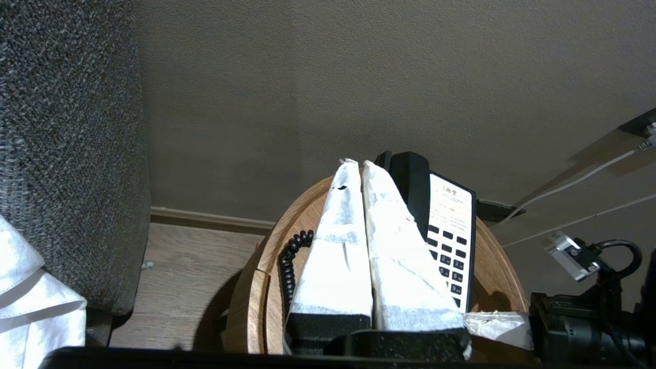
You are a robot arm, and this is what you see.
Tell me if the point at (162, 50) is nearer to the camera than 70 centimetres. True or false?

true

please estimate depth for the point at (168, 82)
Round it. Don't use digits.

forty-three centimetres

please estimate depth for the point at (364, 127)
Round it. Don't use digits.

fifty-three centimetres

